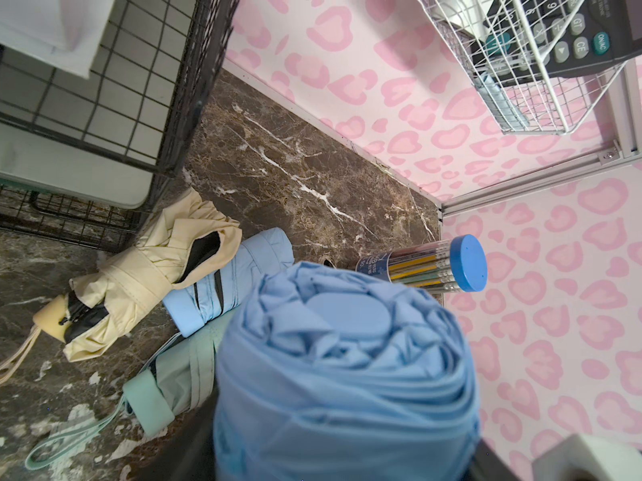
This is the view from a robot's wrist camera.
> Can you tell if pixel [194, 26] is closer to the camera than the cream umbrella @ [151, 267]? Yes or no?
Yes
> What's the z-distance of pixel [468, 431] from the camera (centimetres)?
6.1 cm
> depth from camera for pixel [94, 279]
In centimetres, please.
23.0 cm
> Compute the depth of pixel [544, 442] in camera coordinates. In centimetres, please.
53.0 cm
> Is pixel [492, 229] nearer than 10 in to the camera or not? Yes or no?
No
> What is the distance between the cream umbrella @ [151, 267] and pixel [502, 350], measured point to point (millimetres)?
719 mm
